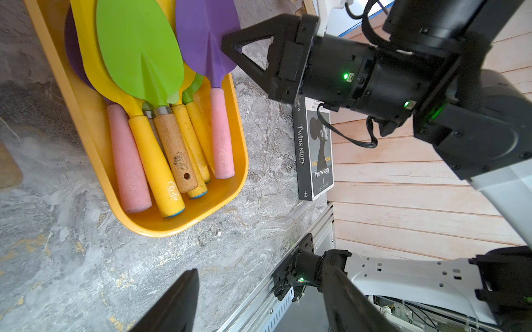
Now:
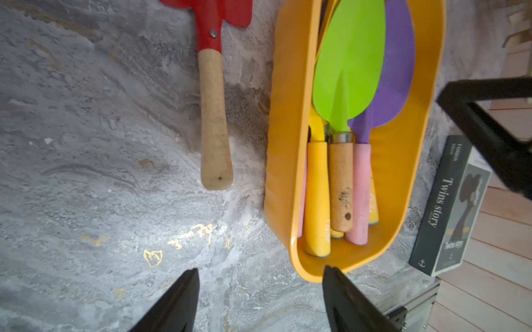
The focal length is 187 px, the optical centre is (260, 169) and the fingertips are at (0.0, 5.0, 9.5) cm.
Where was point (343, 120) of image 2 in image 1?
[158, 96]
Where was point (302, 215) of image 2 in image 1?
[147, 187]
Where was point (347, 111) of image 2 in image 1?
[164, 87]
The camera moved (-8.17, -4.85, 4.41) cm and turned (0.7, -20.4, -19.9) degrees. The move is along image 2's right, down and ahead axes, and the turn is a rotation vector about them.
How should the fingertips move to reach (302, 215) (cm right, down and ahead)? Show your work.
Same point in image 1: (147, 187)
Lens distortion: small
Corrected for the turn = (147, 187) rotated by (-0.7, 20.4, 19.9) degrees = (224, 163)
Disparity in x = 224 - 302 = -78 px
Pixels from centre = 224 - 260 = -36 px
Depth = (focal length · move right - pixels from centre · move ahead) / disparity = (187 · (-8.17) - (-36) · 4.41) / (-78) = (-1527.79 - (-158.76)) / (-78) = -1369.03 / (-78) = 17.6 cm
Right of the camera ≈ 3.9 cm
Down from the camera ≈ 4.1 cm
Offset = (right, down, depth) - fingertips = (3.9, 4.1, 17.6) - (0.0, 5.0, 9.5) = (3.9, -0.9, 8.1) cm
Would the fingertips close on that exact spot? no
